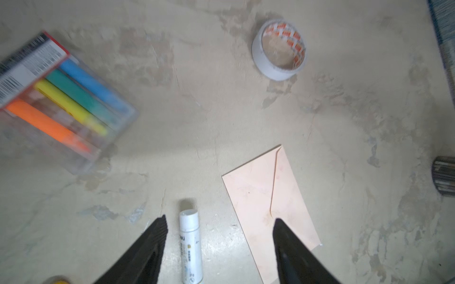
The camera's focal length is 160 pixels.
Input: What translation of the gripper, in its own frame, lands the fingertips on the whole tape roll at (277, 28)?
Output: right by 10.6cm, up by 12.2cm, forward by 26.1cm
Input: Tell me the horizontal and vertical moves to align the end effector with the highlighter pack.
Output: left by 18.0cm, up by 3.4cm
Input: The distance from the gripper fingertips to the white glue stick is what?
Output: approx. 12.5cm
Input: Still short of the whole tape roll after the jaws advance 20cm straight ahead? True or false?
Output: true
